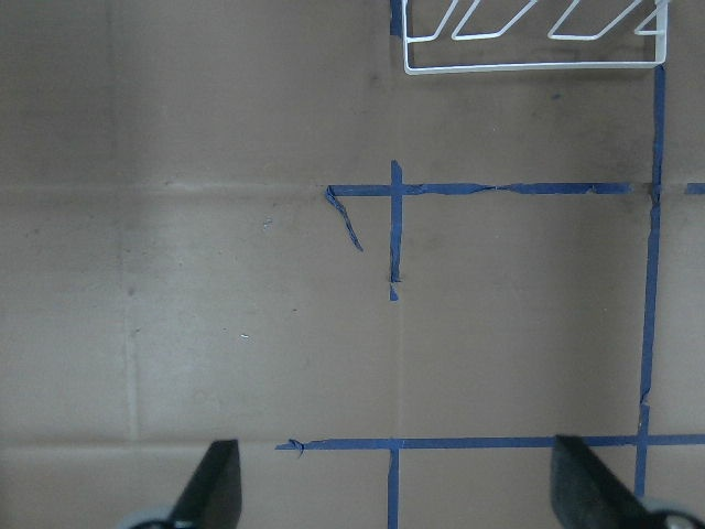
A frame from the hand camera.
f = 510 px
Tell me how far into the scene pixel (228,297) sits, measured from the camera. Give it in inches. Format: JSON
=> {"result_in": 18.7}
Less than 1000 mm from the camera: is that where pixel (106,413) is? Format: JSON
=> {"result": true}
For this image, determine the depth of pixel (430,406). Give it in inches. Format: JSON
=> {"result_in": 19.1}
